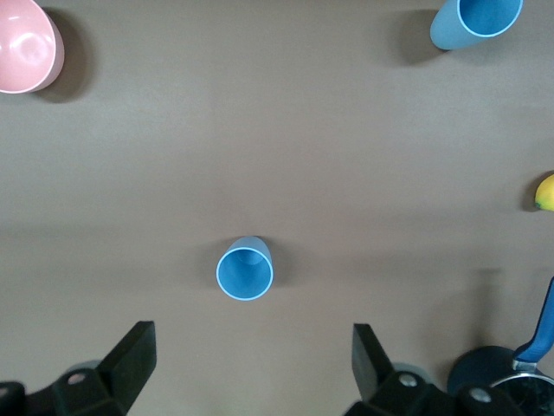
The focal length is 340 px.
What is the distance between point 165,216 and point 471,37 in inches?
20.13

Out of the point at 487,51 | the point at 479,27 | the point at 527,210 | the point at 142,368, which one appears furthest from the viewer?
the point at 527,210

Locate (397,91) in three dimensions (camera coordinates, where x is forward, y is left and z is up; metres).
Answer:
(0.517, -0.184, 0.183)

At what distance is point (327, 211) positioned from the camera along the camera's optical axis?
0.553 meters

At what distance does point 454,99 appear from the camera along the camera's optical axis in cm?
51.9

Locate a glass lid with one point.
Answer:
[511,373]

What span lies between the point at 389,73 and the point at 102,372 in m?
0.532

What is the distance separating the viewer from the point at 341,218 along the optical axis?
1.821 ft

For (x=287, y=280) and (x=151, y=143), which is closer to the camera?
(x=151, y=143)

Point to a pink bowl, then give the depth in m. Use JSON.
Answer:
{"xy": [26, 44], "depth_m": 0.500}

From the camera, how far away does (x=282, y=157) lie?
1.760 ft

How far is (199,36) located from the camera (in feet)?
1.649

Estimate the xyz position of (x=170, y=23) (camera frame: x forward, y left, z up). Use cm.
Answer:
(49.9, 16.4, 27.9)

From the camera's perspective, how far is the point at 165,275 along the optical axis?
57.4 centimetres

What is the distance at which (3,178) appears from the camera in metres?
0.542

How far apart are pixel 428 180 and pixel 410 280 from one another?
173 mm

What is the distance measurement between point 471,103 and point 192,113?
43.7 centimetres

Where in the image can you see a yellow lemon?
(545, 193)

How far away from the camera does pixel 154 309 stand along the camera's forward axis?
0.587 m

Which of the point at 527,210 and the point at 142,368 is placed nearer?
the point at 142,368
